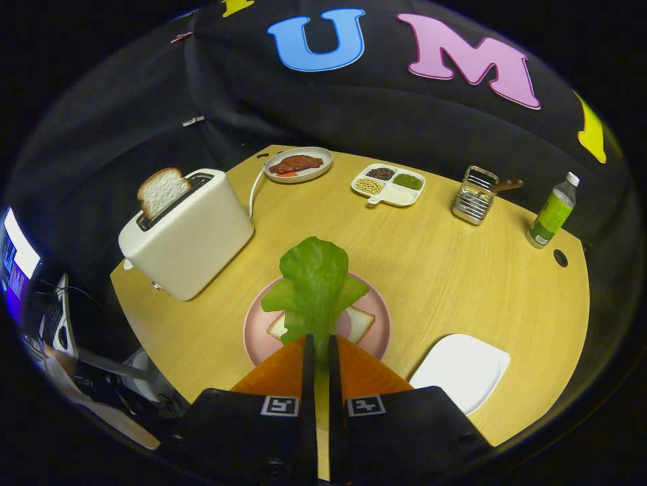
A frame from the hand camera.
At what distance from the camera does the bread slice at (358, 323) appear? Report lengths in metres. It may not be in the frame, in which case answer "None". 0.248 meters
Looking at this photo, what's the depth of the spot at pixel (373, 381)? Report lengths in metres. 0.082 meters
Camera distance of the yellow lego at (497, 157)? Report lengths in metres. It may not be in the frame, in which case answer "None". None
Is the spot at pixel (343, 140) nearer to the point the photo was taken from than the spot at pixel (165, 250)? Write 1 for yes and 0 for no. 0
